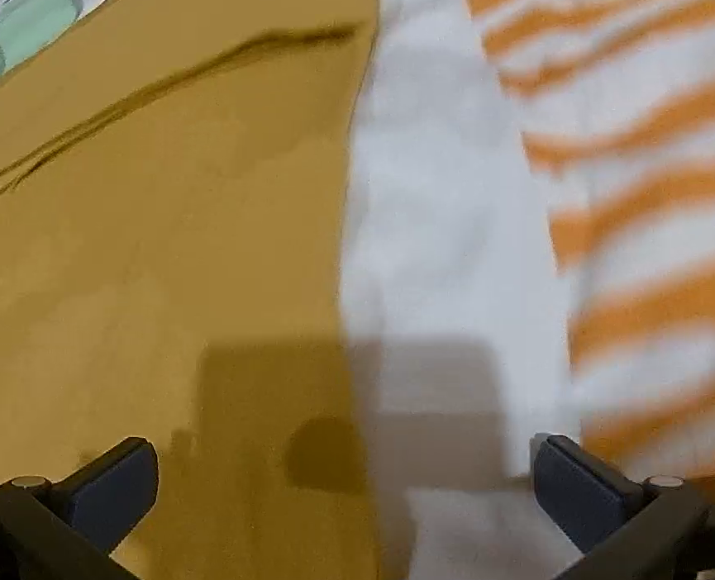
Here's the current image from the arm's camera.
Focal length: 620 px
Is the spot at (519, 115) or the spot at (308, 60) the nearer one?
The spot at (519, 115).

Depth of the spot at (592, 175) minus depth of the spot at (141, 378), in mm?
Approx. -28 mm.

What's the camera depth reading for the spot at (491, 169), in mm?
Approx. 189 mm.

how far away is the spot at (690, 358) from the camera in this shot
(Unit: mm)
Approx. 138 mm.

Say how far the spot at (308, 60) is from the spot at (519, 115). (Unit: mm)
Approx. 94 mm.

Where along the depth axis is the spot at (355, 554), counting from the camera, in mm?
Approx. 149 mm.

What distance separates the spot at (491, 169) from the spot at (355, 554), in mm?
Approx. 122 mm.

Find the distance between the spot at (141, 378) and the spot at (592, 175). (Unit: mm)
Approx. 160 mm.

